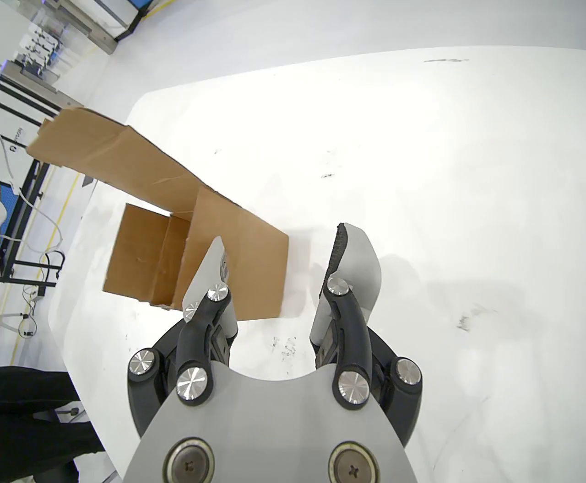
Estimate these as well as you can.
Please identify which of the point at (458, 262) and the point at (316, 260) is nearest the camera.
point at (458, 262)
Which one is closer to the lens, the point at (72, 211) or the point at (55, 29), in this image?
point at (72, 211)
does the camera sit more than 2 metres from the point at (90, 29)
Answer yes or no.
yes
